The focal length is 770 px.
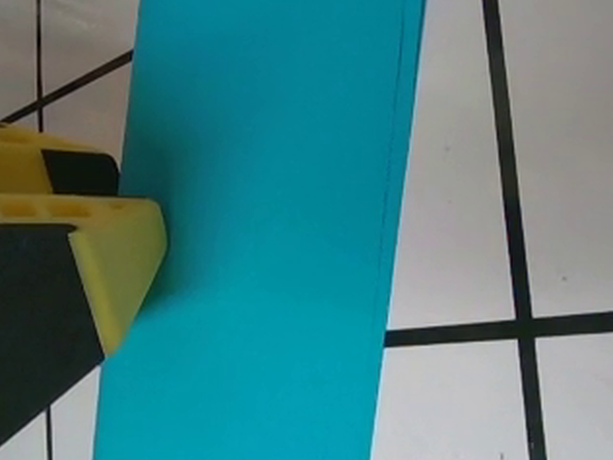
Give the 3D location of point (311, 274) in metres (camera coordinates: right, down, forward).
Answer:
(0.002, 0.011, 0.197)

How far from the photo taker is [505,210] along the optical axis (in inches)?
6.25

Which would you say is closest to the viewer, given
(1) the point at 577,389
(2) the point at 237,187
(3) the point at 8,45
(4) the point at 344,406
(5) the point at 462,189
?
(1) the point at 577,389

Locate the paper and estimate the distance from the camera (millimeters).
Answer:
[266,272], 207 millimeters

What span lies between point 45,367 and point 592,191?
0.128m

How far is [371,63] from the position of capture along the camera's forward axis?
0.186m

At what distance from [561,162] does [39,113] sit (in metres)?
0.221

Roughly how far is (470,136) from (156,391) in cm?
12.4

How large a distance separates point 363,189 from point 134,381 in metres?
0.100

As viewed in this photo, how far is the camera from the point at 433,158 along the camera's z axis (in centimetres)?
17.3

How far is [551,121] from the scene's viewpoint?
15.2cm

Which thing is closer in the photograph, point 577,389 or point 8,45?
point 577,389

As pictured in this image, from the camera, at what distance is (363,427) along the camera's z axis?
183 mm

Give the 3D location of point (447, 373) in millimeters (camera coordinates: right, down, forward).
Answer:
(31, 32, 167)

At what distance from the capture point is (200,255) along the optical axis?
22.2 cm

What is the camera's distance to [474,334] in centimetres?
16.2

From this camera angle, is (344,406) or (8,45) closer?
(344,406)

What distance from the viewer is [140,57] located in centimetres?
24.4
